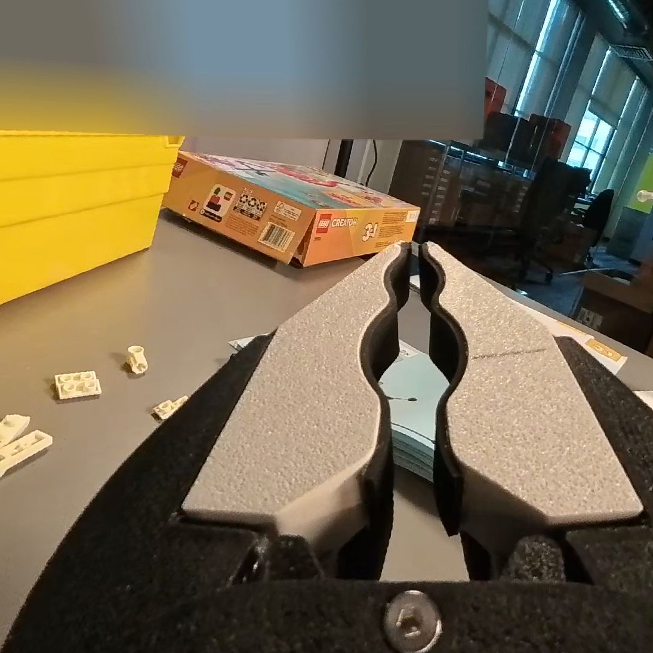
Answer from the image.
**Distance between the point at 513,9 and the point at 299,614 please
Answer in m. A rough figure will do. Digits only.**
5.78

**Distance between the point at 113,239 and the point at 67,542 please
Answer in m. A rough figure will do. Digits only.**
0.35

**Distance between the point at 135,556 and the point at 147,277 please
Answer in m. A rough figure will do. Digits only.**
0.35

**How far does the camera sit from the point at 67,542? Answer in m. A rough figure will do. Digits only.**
0.07

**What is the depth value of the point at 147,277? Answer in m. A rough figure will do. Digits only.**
0.39

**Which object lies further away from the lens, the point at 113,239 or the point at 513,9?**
point at 513,9

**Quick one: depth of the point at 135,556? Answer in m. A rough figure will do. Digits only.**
0.07

